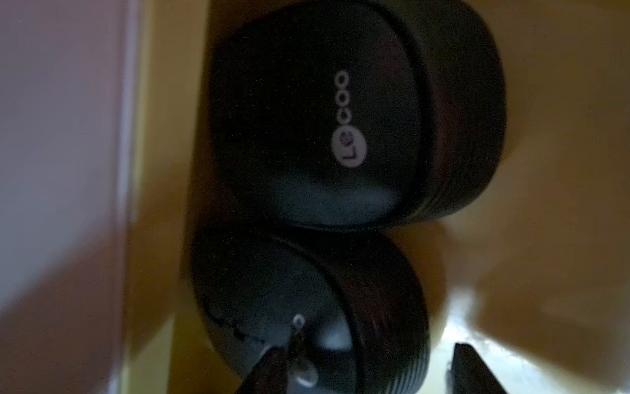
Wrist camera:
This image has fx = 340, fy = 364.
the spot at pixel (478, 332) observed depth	10.2 cm
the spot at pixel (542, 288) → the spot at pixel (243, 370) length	9.8 cm
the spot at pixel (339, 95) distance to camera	8.0 cm
